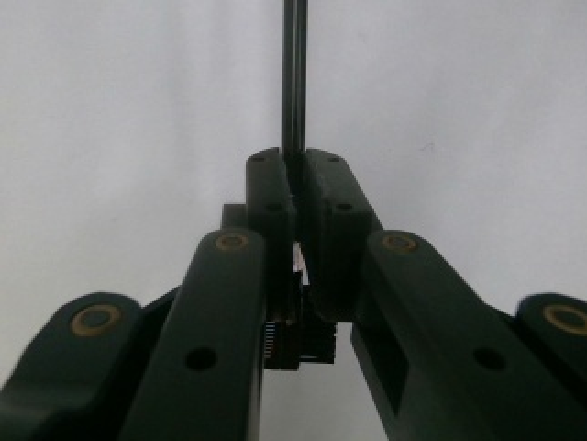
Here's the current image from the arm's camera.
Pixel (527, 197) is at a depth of 16 centimetres.
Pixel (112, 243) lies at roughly 13 centimetres from the camera.
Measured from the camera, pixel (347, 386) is 15 centimetres away.
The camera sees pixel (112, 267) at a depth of 14 centimetres.
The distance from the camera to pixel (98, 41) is 13 centimetres.
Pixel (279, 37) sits 14 centimetres from the camera.
